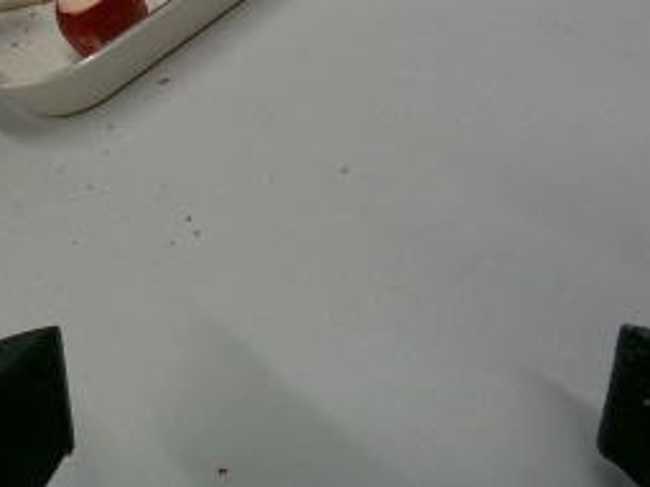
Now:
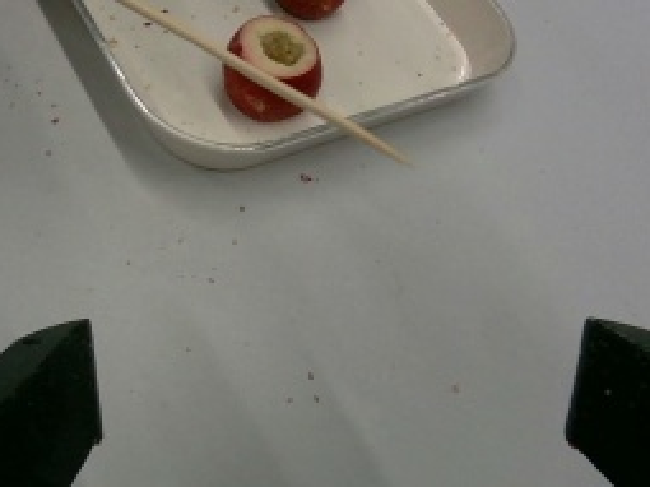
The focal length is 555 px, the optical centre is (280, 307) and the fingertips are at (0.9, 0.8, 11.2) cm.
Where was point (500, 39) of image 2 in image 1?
out of view
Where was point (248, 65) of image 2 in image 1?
[69, 0]
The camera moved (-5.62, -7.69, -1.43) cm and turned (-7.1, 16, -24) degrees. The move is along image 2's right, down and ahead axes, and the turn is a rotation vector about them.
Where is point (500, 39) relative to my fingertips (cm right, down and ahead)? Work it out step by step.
Same point in image 1: out of view, so can't triangulate
Depth: about 20.7 cm
Right of the camera = (x - centre x) * depth / focal length = (500 - 280) * 20.7 / 555 = 8.2 cm
Down from the camera = (y - centre y) * depth / focal length = (39 - 307) * 20.7 / 555 = -10.0 cm
From the fingertips = (right, down, depth) - fingertips = (8.2, -10.0, 20.7) - (0.9, 0.8, 11.2) = (7.3, -10.8, 9.5) cm
Would the fingertips close on that exact spot? no
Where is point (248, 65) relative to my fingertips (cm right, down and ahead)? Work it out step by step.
Same point in image 1: (69, 0)
Lens distortion: small
With the camera's turn undone = (69, 0) rotated by (7.1, -16, 24) degrees = (44, -257)
Disparity in y = -257 - 65 = -322 px
Pixels from centre = -257 - 307 = -564 px
Depth = (focal length * move down - pixels from centre * move ahead) / disparity = (555 * (-7.69) - (-564) * (-1.43)) / (-322) = (-4267.95 - 806.52) / (-322) = -5074.47 / (-322) = 15.8 cm
Right of the camera = (x - centre x) * depth / focal length = (248 - 280) * 15.8 / 555 = -0.9 cm
Down from the camera = (y - centre y) * depth / focal length = (65 - 307) * 15.8 / 555 = -6.9 cm
From the fingertips = (right, down, depth) - fingertips = (-0.9, -6.9, 15.8) - (0.9, 0.8, 11.2) = (-1.8, -7.7, 4.6) cm
Would the fingertips close on that exact spot? no
